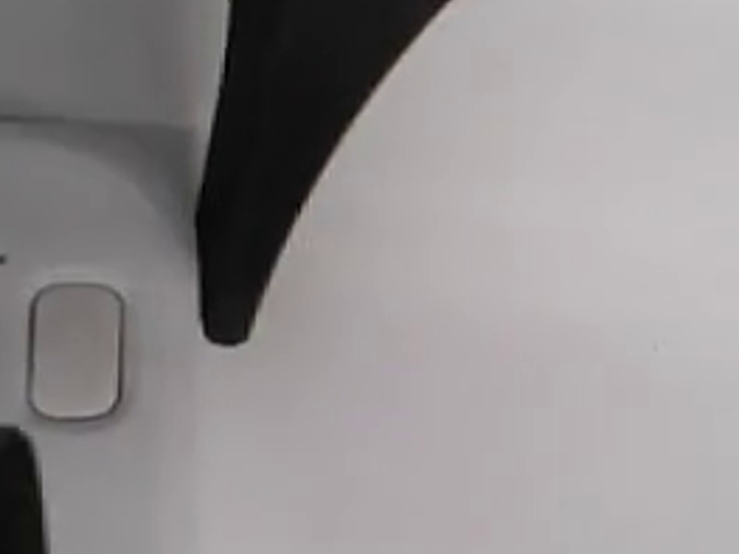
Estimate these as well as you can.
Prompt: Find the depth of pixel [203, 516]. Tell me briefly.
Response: About 20.9 centimetres.

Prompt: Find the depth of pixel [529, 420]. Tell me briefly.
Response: About 22.2 centimetres.

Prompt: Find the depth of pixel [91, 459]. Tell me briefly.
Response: About 18.1 centimetres.

